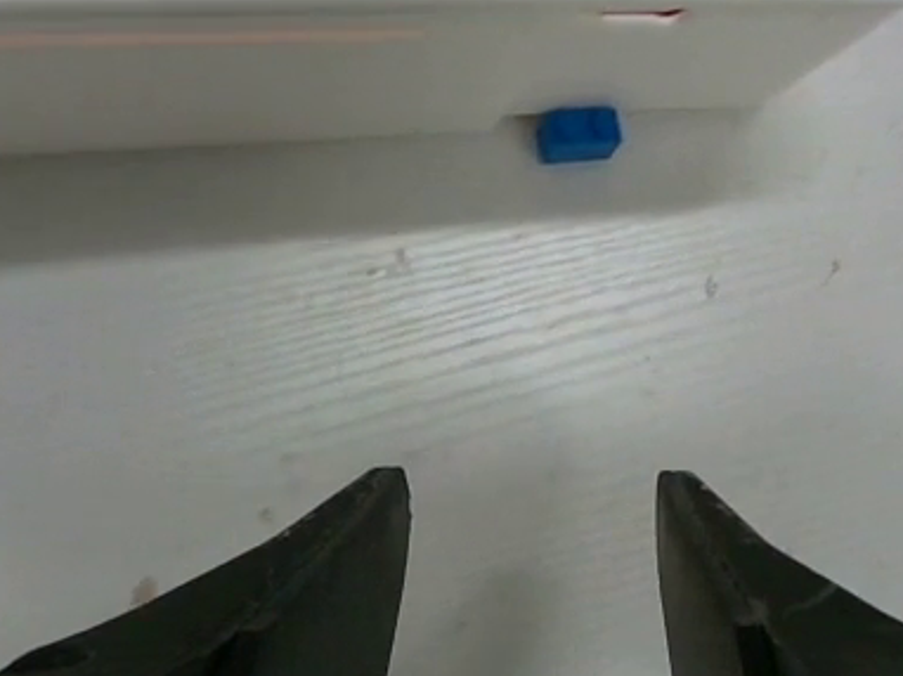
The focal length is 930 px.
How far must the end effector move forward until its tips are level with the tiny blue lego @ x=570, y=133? Roughly 8.1 cm.
